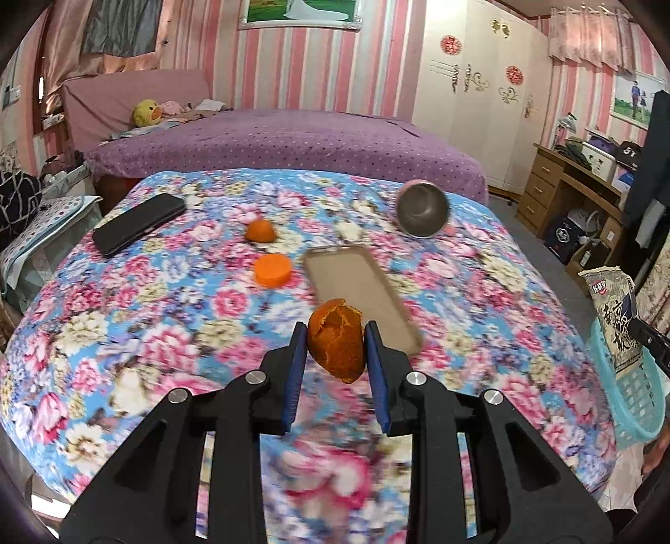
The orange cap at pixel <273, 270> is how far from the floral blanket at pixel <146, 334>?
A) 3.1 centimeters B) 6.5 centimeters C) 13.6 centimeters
C) 13.6 centimeters

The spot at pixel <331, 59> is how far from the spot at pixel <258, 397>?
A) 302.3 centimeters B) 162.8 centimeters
A) 302.3 centimeters

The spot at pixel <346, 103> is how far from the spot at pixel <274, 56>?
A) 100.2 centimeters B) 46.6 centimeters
A) 100.2 centimeters

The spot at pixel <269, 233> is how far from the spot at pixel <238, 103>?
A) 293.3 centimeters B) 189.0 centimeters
A) 293.3 centimeters

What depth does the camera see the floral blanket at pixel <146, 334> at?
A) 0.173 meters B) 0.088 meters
A) 0.173 meters

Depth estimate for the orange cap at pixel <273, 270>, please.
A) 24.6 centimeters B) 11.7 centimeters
A) 24.6 centimeters

